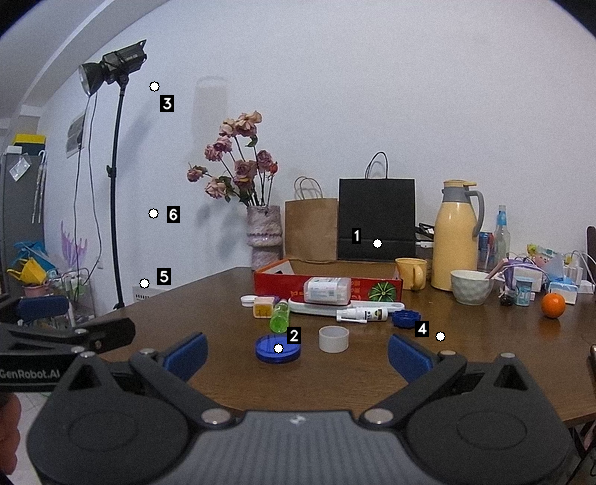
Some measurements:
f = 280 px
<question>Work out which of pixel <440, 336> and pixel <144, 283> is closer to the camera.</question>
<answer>pixel <440, 336></answer>
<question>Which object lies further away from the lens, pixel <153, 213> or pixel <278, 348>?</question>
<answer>pixel <153, 213></answer>
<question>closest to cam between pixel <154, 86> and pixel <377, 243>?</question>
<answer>pixel <377, 243></answer>
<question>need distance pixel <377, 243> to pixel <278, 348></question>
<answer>585 mm</answer>
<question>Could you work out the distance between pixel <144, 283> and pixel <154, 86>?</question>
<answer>1137 mm</answer>
